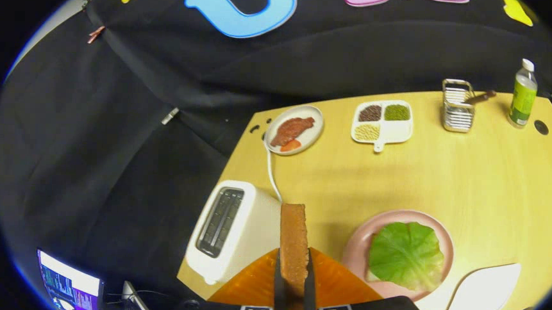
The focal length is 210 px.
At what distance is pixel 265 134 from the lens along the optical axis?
750 millimetres

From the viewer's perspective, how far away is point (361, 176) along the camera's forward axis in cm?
43.8

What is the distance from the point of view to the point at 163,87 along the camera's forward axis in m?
0.90

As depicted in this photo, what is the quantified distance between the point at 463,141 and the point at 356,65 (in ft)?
1.30

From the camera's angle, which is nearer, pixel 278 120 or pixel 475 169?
pixel 475 169

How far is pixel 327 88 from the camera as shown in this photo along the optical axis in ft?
2.25

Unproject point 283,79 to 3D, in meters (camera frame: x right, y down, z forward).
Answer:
(0.022, -0.312, 0.715)

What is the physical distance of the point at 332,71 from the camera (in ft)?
1.99

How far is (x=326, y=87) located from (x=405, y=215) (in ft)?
1.80

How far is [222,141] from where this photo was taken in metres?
1.12

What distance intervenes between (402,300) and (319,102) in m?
0.73

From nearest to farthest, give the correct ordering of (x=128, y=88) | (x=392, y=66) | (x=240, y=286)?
(x=240, y=286), (x=392, y=66), (x=128, y=88)

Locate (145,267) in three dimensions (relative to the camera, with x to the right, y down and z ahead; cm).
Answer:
(-60.5, 55.0, 66.8)

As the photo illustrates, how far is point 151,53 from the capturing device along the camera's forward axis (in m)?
0.72

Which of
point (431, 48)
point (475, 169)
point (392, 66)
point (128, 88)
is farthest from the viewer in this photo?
point (128, 88)

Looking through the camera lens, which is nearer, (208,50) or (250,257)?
(250,257)

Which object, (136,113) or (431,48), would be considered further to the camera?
(136,113)

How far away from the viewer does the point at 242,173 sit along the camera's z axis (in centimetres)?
67.5

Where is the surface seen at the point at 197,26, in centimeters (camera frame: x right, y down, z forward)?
(-28.8, -51.4, 56.1)

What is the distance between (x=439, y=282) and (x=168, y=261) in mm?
1008

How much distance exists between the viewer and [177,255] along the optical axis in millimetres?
808

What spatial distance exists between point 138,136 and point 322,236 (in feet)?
2.92

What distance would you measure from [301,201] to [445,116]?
0.42 metres
